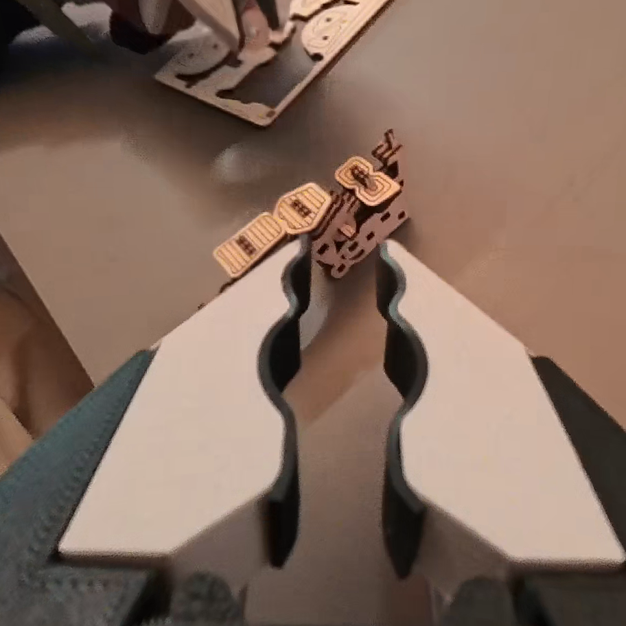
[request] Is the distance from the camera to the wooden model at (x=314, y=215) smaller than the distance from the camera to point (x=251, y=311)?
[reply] no
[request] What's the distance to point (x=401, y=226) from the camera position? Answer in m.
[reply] 0.215 m
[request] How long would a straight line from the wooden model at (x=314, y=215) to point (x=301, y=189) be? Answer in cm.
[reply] 1.3 cm
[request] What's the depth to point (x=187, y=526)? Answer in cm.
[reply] 6.8 cm
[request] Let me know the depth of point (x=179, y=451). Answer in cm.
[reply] 7.8 cm
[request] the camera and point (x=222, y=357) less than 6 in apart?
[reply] yes
